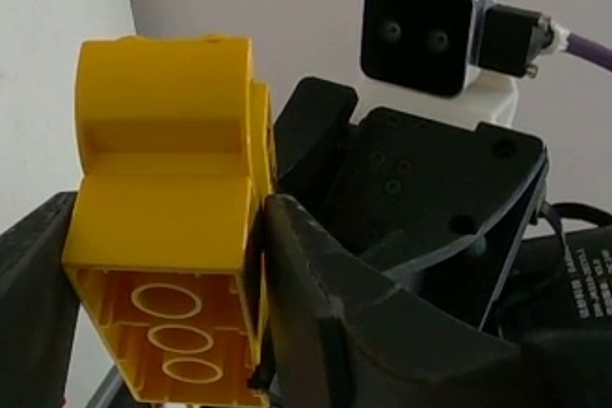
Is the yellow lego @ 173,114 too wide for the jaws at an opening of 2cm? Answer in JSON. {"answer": true}
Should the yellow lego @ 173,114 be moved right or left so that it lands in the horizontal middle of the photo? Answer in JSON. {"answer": "right"}
